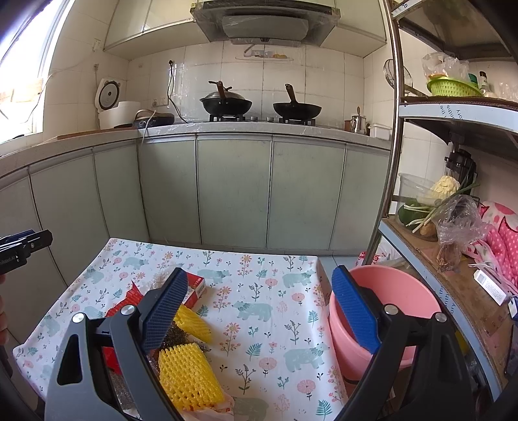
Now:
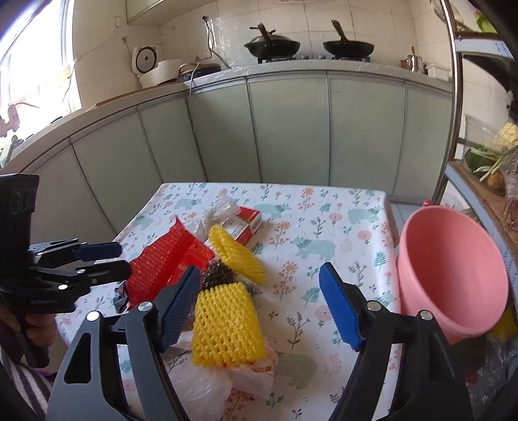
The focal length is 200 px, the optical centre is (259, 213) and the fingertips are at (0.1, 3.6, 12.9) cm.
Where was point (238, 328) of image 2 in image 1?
[199, 379]
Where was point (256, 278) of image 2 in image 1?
[205, 337]
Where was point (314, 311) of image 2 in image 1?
[258, 362]
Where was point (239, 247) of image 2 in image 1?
[188, 312]
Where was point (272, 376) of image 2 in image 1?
[232, 415]
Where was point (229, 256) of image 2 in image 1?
[183, 322]
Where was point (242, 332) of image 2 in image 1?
[203, 382]
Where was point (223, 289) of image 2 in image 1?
[180, 348]
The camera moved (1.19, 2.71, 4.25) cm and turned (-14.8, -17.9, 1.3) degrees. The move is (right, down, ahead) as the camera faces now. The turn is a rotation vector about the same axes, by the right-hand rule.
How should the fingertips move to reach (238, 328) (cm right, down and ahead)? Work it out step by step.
Match in image 1: (199, 379)
Lens distortion: too large to triangulate
Depth by eye ~ 14.0 cm
Right of the camera ~ -1.7 cm
Down from the camera ~ 9.2 cm
Offset = (right, down, depth) - fingertips = (-1.7, 9.2, 14.0) - (0.1, 3.6, 12.9) = (-1.8, 5.6, 1.1) cm
Between the fingers? no
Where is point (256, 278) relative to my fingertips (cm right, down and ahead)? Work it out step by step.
Match in image 1: (205, 337)
Lens distortion: too large to triangulate
Depth by eye ~ 21.6 cm
Right of the camera ~ -0.3 cm
Down from the camera ~ 7.2 cm
Offset = (right, down, depth) - fingertips = (-0.3, 7.2, 21.6) - (0.1, 3.6, 12.9) = (-0.4, 3.6, 8.7) cm
Between the fingers? no
